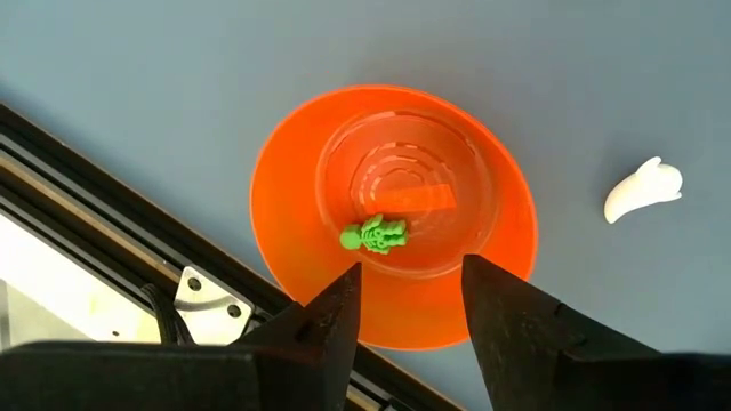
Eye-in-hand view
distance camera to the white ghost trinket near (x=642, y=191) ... 5.9 inches
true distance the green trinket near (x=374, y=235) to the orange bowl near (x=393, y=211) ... 0.6 inches
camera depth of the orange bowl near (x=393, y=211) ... 7.5 inches
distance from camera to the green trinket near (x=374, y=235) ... 7.3 inches
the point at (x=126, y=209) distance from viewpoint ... 9.1 inches
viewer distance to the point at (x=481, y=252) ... 7.2 inches
